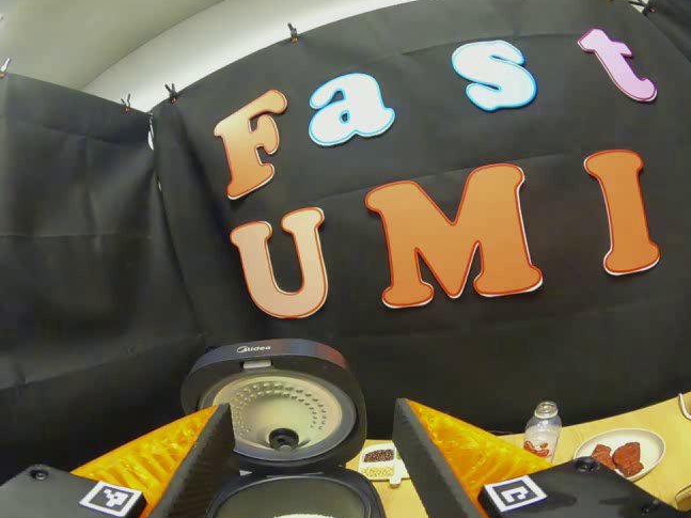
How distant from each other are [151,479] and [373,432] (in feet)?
2.836

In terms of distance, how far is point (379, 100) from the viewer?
81.4 cm

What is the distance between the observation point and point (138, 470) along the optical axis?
76mm

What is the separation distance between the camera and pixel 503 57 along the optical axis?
0.675 metres

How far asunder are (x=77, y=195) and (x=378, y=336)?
98.5 centimetres

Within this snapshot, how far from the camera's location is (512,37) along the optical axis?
660mm

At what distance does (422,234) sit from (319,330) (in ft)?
1.261

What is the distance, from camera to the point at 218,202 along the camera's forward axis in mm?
1056

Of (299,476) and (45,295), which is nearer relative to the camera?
(299,476)

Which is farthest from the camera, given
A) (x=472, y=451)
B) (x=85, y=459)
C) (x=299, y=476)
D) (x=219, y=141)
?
(x=219, y=141)

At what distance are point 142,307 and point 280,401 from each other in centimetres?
75.1

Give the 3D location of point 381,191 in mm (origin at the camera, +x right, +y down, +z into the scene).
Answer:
(89, -182, 800)

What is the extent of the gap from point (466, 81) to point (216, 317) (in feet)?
3.702

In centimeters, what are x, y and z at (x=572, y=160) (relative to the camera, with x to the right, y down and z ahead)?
(53.5, -25.5, 63.3)

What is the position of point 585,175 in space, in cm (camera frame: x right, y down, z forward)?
(56.1, -21.5, 62.2)

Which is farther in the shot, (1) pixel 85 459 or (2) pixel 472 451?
(1) pixel 85 459

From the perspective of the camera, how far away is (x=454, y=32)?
726 millimetres

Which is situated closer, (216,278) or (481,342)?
(481,342)

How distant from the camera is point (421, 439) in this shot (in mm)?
112

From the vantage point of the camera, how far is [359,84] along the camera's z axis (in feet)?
2.741

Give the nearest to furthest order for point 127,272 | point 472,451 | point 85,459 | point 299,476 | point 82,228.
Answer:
1. point 472,451
2. point 299,476
3. point 85,459
4. point 82,228
5. point 127,272

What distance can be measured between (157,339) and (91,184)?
0.614m

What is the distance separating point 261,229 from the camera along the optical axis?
3.181ft
